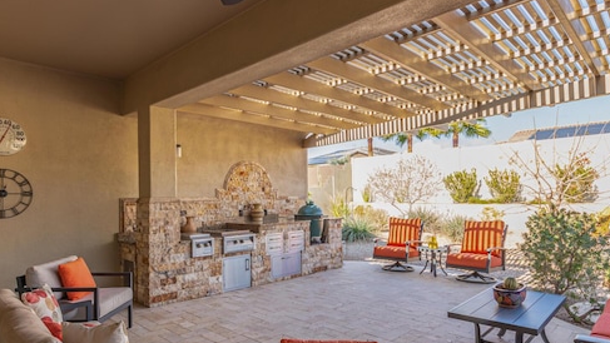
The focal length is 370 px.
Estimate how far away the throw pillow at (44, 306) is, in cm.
249.2
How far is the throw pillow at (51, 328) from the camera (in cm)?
199.7
